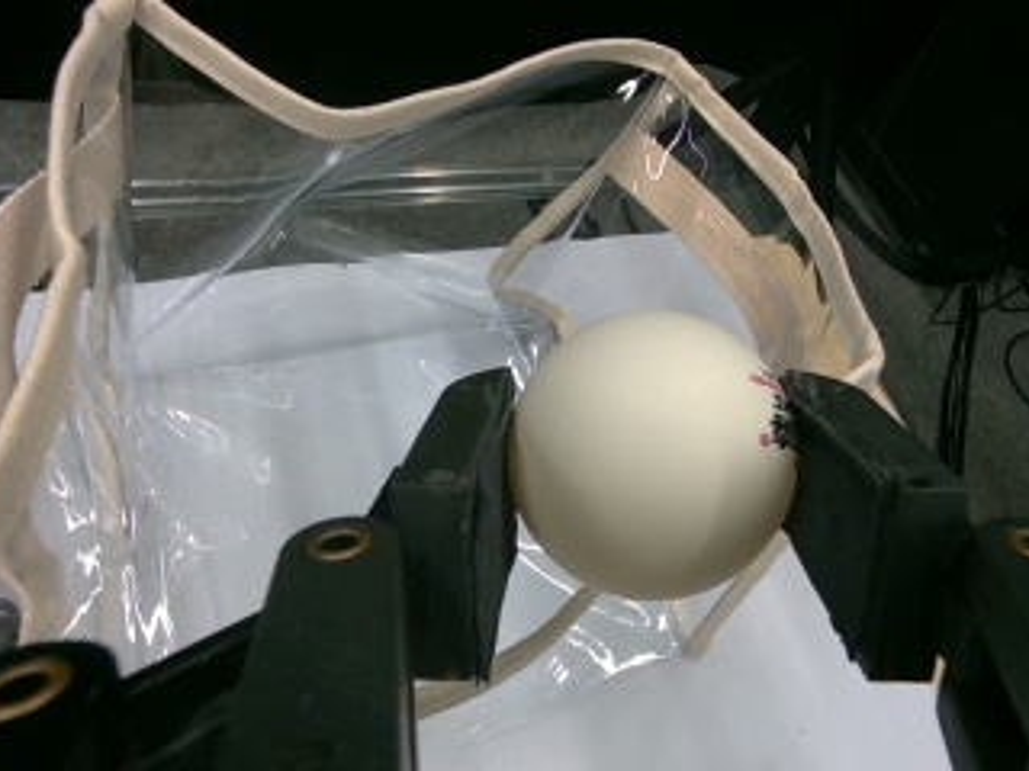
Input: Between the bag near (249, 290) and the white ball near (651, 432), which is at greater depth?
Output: That's the bag.
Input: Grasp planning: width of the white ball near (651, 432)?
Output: My estimate is 1.4 inches.
